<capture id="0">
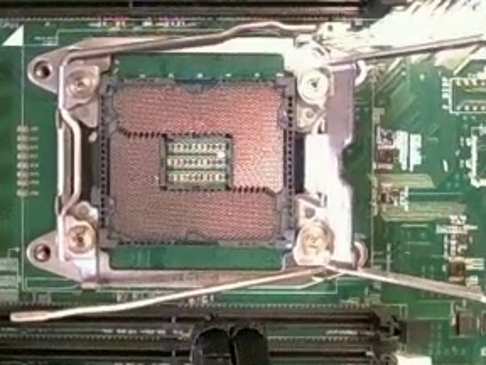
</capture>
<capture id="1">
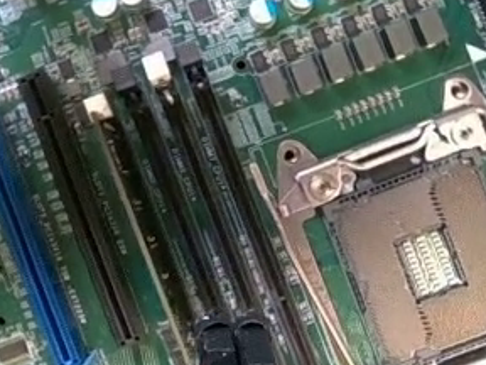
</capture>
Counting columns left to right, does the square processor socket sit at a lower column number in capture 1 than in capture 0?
no
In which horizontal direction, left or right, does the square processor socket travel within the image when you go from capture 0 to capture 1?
right
